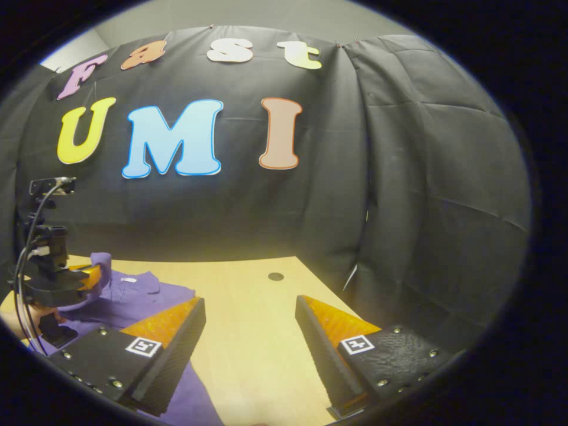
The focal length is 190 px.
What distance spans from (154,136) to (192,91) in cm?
22.9

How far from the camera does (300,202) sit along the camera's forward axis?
2.385 ft

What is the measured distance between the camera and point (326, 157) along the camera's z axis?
0.691 m

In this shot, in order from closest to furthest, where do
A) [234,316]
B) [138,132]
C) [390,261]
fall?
[234,316] < [138,132] < [390,261]

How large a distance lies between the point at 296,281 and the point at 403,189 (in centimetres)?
51.9

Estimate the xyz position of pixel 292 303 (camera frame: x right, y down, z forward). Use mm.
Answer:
(32, 270, 452)

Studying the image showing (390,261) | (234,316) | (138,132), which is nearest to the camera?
(234,316)

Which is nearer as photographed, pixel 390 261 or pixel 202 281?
pixel 202 281

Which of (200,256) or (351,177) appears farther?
(351,177)

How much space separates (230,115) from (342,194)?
1.699 feet

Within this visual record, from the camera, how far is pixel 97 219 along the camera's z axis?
434 mm

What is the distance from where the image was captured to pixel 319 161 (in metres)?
0.698

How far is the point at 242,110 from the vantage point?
546mm

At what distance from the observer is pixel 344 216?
73.3 cm

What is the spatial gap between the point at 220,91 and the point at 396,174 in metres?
0.701

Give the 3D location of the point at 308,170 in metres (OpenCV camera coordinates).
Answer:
(0.097, -0.183, 0.703)

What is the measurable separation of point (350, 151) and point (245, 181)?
1.409 feet

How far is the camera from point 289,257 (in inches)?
29.11

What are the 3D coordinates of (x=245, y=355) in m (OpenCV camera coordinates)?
(-0.055, 0.306, 0.258)

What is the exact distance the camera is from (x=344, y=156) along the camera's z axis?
0.691 metres

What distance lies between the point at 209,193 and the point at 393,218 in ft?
2.135

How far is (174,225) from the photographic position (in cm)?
55.8

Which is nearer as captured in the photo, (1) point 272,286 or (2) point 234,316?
(2) point 234,316
